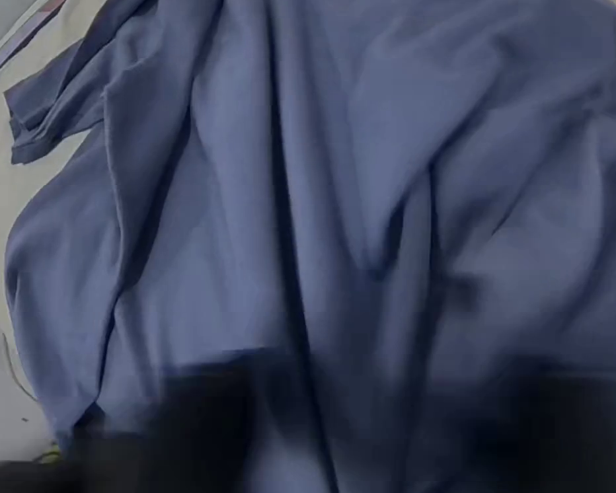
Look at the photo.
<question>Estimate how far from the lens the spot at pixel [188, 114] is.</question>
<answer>Close to 0.217 metres.</answer>
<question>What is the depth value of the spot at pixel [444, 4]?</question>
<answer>Looks like 0.187 metres.</answer>
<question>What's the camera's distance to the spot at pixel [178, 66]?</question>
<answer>It's 0.216 metres away.</answer>
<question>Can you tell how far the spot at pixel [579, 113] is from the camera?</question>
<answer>Approximately 0.131 metres.</answer>
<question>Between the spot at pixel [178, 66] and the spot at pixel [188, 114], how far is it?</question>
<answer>Close to 0.035 metres.</answer>
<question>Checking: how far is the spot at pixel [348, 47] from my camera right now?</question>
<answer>Looks like 0.196 metres.</answer>
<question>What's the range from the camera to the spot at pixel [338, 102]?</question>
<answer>Approximately 0.184 metres.</answer>
